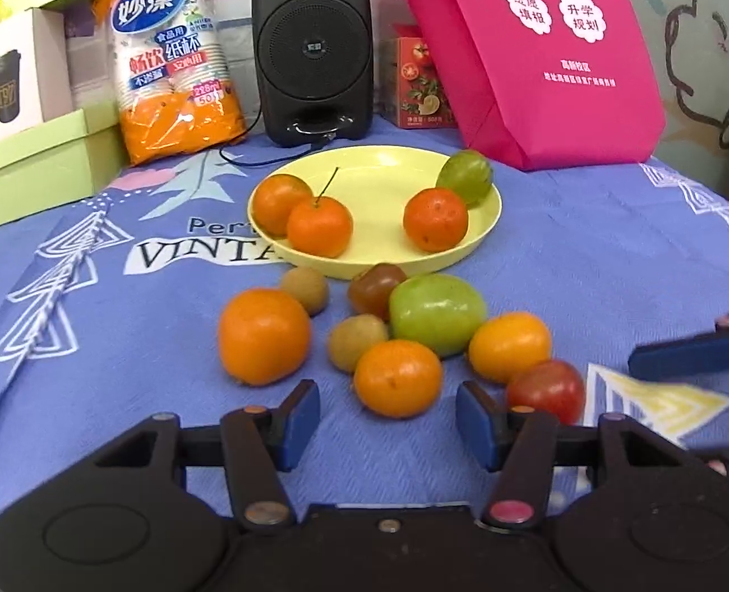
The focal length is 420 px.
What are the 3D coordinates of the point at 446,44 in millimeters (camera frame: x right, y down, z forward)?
(81, -256, 364)

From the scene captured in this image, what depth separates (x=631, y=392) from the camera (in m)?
0.15

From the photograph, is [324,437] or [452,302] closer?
[324,437]

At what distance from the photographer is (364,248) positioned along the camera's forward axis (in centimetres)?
27.1

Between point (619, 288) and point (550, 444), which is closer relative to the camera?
point (550, 444)

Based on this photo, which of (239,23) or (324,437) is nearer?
(324,437)

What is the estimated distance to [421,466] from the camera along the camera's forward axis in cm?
14.3

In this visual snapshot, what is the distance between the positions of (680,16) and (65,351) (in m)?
1.06

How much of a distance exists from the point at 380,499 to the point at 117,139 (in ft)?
1.57

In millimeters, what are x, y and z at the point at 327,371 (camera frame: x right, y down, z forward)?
(-17, 34, 187)

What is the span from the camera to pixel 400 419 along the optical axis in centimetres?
16.3

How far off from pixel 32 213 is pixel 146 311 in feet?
0.97

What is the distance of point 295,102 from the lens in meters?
0.41

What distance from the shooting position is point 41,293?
0.758 feet

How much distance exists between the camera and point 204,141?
431mm

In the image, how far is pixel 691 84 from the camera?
61.7cm

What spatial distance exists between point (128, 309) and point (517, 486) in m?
0.23
